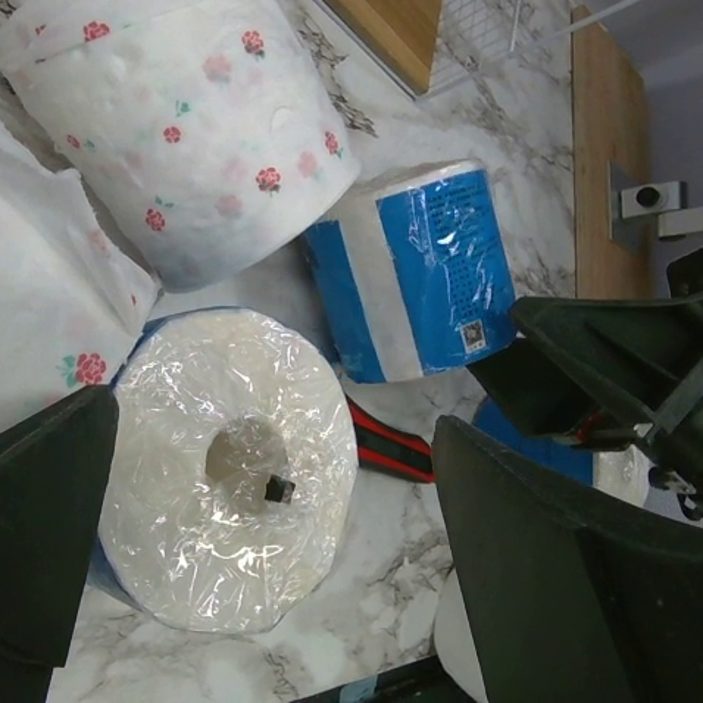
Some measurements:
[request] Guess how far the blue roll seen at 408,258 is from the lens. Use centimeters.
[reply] Depth: 29 cm.
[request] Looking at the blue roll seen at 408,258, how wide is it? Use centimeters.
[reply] 10 cm
